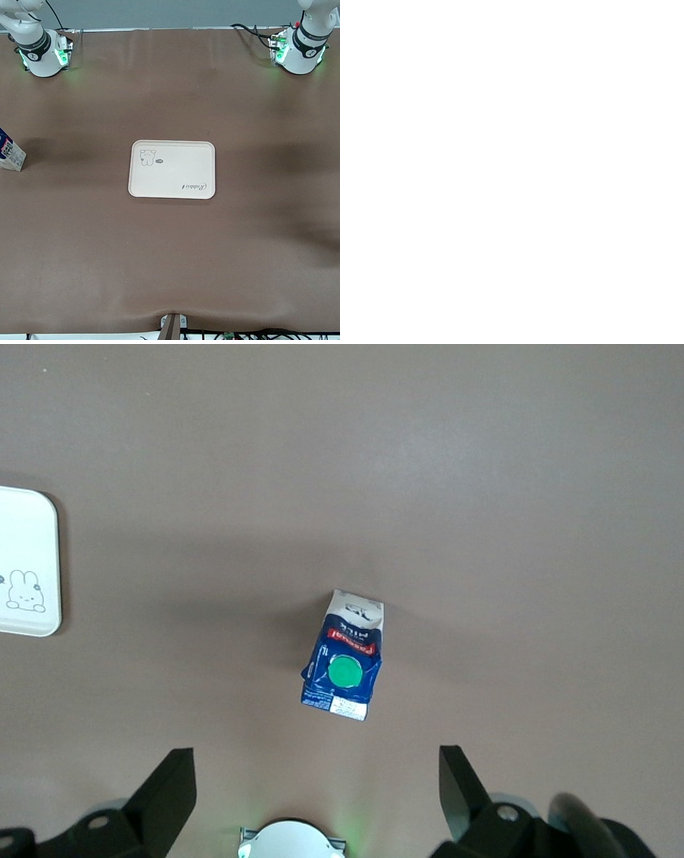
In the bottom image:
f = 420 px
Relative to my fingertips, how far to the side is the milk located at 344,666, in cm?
Right 1.4 cm.
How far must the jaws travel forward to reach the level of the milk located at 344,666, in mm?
Approx. 252 mm.
